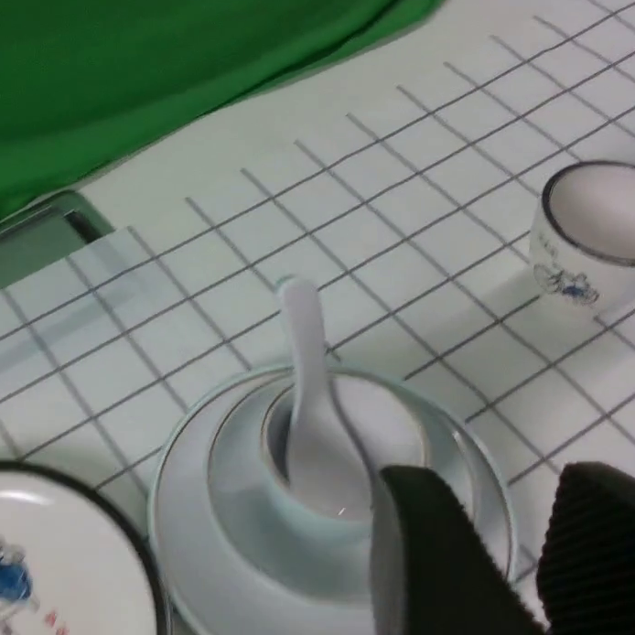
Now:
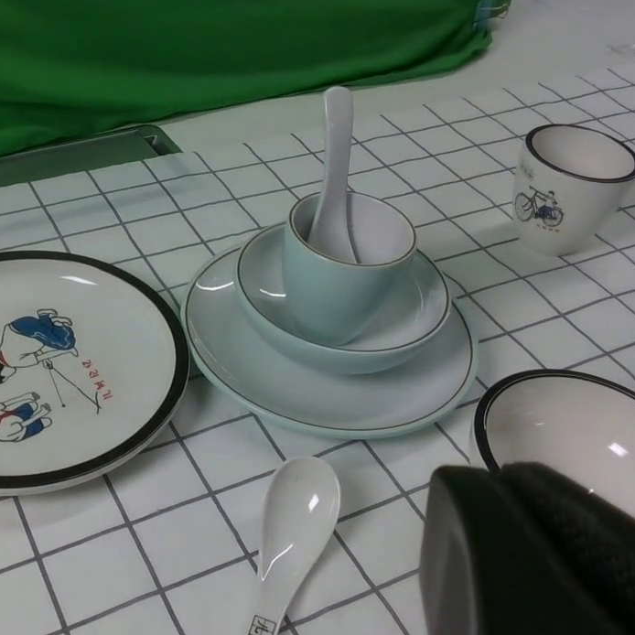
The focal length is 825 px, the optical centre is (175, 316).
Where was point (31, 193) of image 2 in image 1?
out of view
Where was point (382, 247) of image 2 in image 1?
[389, 432]
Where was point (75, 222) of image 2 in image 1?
[2, 380]
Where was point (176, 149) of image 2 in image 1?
[105, 227]
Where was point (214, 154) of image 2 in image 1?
[153, 226]
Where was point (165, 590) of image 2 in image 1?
out of view
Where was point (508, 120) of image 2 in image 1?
[505, 91]
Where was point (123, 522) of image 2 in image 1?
out of view
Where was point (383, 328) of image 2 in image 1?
hidden
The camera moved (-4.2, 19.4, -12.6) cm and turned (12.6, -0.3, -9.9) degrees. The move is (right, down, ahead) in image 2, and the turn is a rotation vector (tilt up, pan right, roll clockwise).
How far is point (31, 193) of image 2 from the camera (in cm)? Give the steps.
In image 1: out of view, so can't triangulate
Estimated depth ≈ 62.4 cm
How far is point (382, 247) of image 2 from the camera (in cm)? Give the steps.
In image 1: (389, 432)
Lens distortion: small
With the camera's turn undone = (389, 432) rotated by (-12.6, 0.3, 9.9) degrees = (366, 664)
Parallax in y = 664 − 247 = 417 px
Pixels from centre = 664 − 316 = 348 px
Depth = (focal length × move down − pixels from centre × move ahead) / parallax = (825 × 19.4 − 348 × (-12.6)) / 417 = (16005 − (-4384.8)) / 417 = 20389.8 / 417 = 48.9 cm
